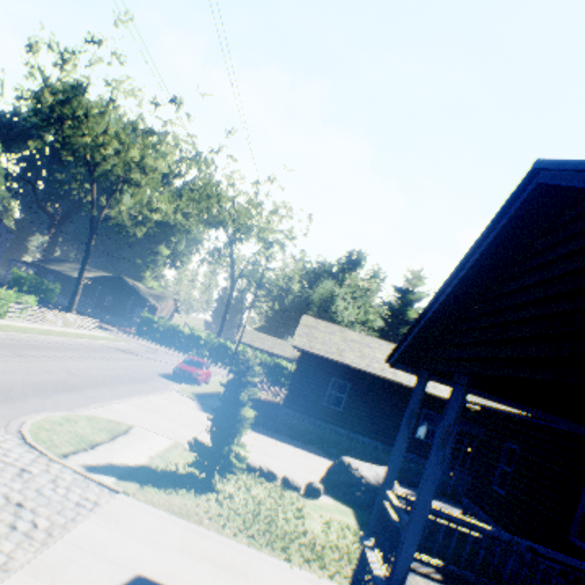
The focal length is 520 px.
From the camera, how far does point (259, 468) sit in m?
16.1

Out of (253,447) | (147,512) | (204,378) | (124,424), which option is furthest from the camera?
(204,378)

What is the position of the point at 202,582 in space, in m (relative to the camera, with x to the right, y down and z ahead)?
(-1.47, 4.70, 8.11)

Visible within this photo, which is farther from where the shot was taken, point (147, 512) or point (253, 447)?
point (253, 447)

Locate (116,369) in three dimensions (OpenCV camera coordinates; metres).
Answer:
(-9.91, 4.34, 27.86)

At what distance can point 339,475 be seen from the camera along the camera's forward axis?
1773cm

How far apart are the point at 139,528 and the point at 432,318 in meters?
6.41

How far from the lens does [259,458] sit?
61.7 ft

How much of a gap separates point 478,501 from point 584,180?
16.6 m

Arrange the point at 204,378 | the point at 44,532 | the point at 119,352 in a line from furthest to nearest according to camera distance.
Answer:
the point at 119,352 > the point at 204,378 > the point at 44,532

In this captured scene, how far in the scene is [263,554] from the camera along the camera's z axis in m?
10.2

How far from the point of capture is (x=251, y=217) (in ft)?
235

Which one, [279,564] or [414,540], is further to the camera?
[279,564]

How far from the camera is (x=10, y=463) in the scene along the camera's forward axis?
9.57 m

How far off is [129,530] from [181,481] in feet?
12.3

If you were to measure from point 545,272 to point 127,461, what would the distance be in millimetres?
10132

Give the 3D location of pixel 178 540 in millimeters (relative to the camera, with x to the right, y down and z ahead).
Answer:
(-2148, 4625, 9312)

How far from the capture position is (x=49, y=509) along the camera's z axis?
8410mm

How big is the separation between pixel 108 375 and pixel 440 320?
19.6m

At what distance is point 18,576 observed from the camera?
6.29 metres

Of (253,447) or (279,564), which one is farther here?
(253,447)

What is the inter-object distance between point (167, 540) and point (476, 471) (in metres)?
14.0

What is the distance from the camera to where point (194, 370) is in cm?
3244
